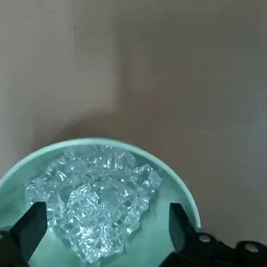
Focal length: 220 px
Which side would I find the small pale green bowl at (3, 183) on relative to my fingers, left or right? left
